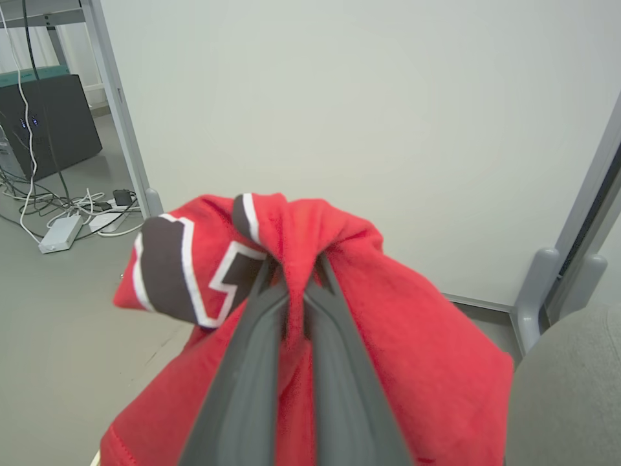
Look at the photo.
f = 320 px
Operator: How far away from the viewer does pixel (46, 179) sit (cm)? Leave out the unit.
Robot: 152.2
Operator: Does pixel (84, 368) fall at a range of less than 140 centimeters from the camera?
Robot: Yes.
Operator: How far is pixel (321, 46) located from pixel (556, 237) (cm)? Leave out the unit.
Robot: 55.9
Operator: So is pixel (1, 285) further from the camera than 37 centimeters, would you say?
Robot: Yes.
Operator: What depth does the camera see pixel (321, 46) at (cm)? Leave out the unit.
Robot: 55.0
